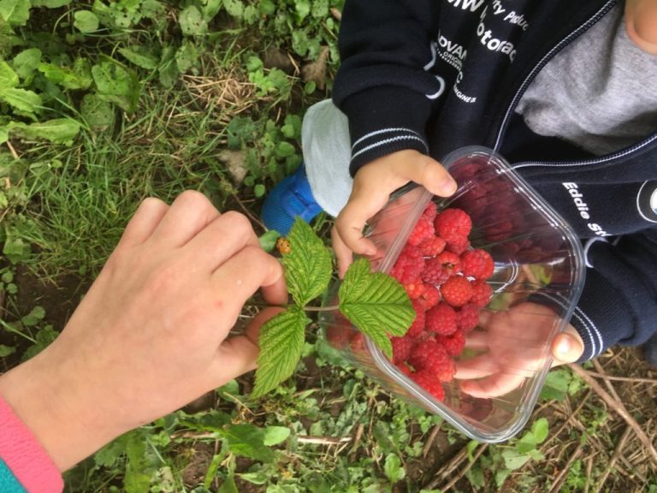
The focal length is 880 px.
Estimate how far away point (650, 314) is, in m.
0.582
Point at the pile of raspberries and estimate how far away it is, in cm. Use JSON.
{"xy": [440, 296], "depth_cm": 51.6}
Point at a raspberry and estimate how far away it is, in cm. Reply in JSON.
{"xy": [433, 360], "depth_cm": 49.9}
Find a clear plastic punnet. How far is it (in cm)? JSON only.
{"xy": [510, 308], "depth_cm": 54.0}
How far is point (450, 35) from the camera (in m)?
0.527
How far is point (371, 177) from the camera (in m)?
0.514
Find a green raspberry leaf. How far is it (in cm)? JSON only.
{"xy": [375, 304], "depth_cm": 45.8}
